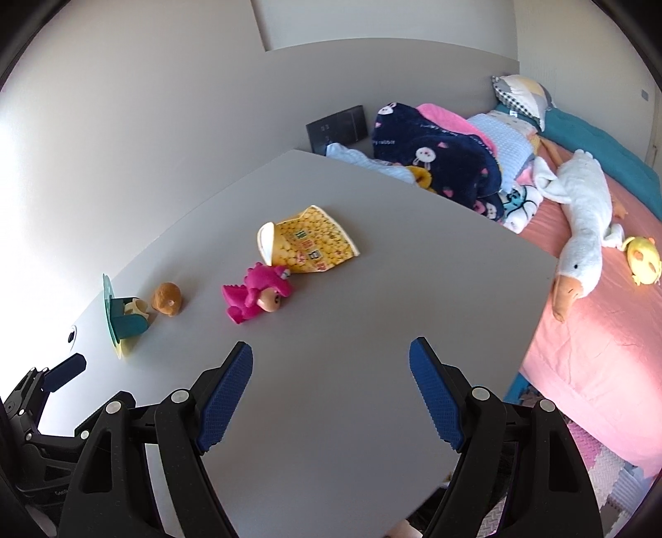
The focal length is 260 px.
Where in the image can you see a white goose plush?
(584, 215)

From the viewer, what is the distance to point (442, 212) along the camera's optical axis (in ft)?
0.898

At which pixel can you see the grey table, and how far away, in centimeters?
(331, 392), 17.5 centimeters

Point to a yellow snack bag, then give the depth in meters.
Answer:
[313,246], 0.256 meters

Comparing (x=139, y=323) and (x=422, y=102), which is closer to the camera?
(x=139, y=323)

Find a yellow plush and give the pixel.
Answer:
[643, 258]

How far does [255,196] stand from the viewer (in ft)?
1.206

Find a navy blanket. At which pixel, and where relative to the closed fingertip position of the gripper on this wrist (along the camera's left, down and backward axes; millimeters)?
[435, 162], offset (-198, -259, -290)

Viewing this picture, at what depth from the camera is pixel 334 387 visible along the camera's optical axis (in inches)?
7.00

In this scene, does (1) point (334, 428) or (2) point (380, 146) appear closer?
(1) point (334, 428)

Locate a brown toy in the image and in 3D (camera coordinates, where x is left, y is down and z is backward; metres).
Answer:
(167, 298), at (0.177, 0.022, -0.233)

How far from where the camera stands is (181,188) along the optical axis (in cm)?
35.6

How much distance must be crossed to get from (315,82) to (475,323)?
0.510 m

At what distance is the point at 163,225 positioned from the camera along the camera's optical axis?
36.3 centimetres

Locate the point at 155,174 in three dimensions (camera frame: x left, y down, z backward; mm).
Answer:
(280, -166, -309)

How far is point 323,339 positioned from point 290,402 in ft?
0.190

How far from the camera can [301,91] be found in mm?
396

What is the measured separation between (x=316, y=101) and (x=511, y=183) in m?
0.555

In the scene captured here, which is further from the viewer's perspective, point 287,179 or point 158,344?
point 287,179

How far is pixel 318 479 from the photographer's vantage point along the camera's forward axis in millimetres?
135

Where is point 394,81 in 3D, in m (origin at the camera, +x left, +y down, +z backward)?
(-0.172, -0.536, -0.522)

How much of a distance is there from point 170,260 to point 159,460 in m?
0.267

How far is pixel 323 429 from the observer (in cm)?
15.8
